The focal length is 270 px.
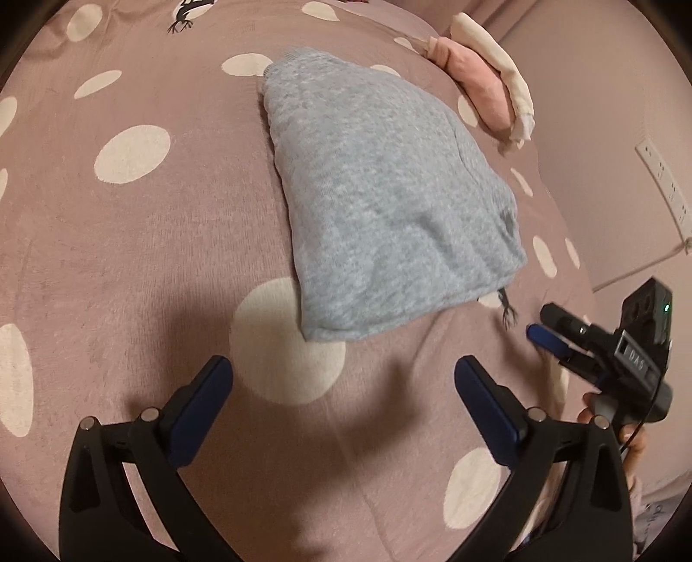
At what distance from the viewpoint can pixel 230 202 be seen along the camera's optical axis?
148mm

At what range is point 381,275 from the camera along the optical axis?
14.0 centimetres

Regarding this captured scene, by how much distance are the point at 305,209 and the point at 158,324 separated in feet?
0.323

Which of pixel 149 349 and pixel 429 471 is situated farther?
pixel 429 471

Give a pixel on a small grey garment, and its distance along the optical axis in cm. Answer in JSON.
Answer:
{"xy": [381, 202], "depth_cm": 13.5}

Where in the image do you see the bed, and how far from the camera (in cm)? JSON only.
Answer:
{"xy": [129, 259], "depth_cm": 10.7}

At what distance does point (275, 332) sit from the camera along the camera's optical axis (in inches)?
5.11

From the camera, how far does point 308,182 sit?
13.8cm

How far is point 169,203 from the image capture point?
13.0cm

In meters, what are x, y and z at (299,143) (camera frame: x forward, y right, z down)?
(0.146, -0.029, -0.086)

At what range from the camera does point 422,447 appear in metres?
0.133

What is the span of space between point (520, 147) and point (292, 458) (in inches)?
27.79

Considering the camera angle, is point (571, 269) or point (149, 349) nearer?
point (149, 349)

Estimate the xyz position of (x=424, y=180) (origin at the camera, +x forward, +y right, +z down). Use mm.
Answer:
(146, 46, -61)

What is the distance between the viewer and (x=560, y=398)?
0.218m

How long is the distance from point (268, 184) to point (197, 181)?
0.162 ft

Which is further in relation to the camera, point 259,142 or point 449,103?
point 449,103

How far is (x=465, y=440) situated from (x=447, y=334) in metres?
0.077

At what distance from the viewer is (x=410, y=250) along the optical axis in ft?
0.470
